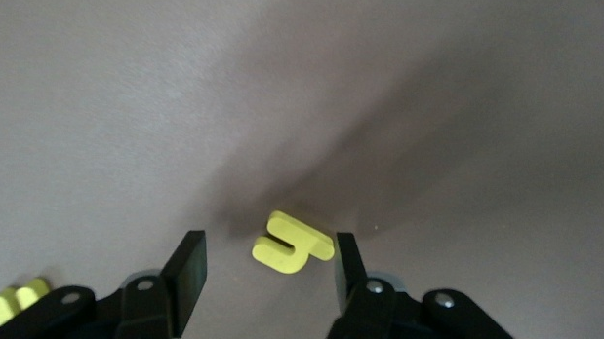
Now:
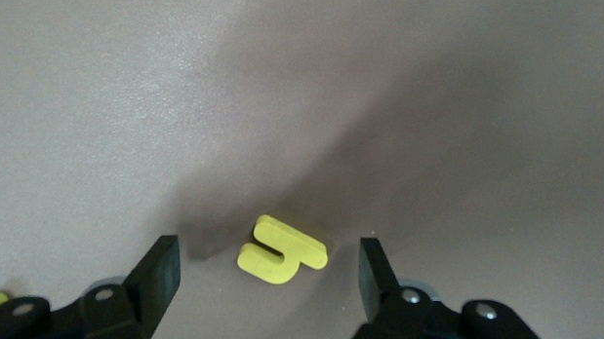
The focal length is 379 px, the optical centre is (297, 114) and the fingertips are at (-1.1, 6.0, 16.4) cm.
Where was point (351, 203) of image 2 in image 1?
[355, 200]
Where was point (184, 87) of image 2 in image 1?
[205, 94]
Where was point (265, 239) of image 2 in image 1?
[278, 232]
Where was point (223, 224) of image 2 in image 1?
[241, 219]
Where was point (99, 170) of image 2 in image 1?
[127, 169]
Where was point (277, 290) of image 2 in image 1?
[288, 279]
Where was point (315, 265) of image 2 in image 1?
[323, 257]
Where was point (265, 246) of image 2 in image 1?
[278, 239]
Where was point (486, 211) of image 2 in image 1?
[479, 209]
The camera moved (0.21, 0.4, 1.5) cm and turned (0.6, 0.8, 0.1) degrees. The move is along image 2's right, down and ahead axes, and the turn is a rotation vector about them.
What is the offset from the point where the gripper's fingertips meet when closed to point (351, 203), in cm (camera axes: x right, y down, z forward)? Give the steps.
Match in image 1: (355, 200)
Lens distortion: small
Without the rotation = (355, 200) rotated by (-0.6, -0.8, -0.1) degrees = (350, 204)
Shift in x = 350 − 351 = -1 px, too small to triangulate
Estimated depth ≈ 16.2 cm
Right of the camera = (x − centre x) × depth / focal length = (351 − 297) × 16.2 / 379 = 2.3 cm
Down from the camera = (y − centre y) × depth / focal length = (203 − 114) × 16.2 / 379 = 3.8 cm
From the fingertips = (right, down, depth) − fingertips = (2.3, 3.8, 16.2) − (-1.1, 6.0, 16.4) = (3.4, -2.2, -0.2) cm
Would the fingertips close on that exact spot? no
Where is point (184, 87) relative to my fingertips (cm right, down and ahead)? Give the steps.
Match in image 1: (205, 94)
Lens distortion: small
Without the rotation = (205, 94) rotated by (-0.6, -0.8, -0.1) degrees = (199, 98)
Shift in x = 199 − 184 = 15 px
Pixels from centre = 199 − 297 = -98 px
Depth = (focal length × move right − pixels from centre × move ahead) / shift = (379 × 0.21 − (-98) × 1.5) / 15 = (79.59 − (-147)) / 15 = 226.59 / 15 = 15.1 cm
Right of the camera = (x − centre x) × depth / focal length = (184 − 297) × 15.1 / 379 = -4.5 cm
Down from the camera = (y − centre y) × depth / focal length = (87 − 114) × 15.1 / 379 = -1.1 cm
From the fingertips = (right, down, depth) − fingertips = (-4.5, -1.1, 15.1) − (-1.1, 6.0, 16.4) = (-3.4, -7.1, -1.3) cm
Would the fingertips close on that exact spot? no
